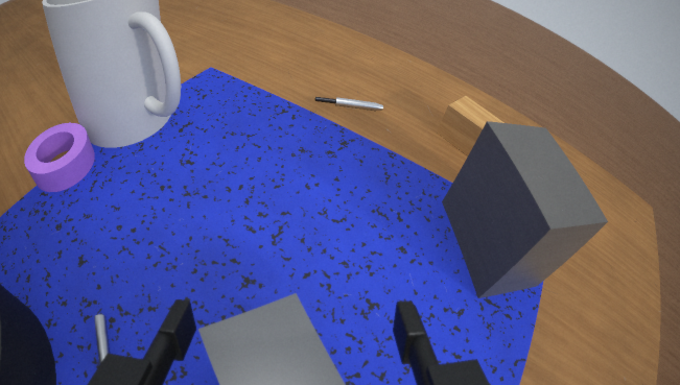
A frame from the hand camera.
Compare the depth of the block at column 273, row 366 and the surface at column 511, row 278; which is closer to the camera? block at column 273, row 366
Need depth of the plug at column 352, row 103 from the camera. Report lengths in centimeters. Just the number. 29.4
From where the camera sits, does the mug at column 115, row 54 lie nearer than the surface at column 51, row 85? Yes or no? Yes.
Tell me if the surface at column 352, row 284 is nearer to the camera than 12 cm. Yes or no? No.
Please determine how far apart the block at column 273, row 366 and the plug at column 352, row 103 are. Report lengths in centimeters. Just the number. 23.3
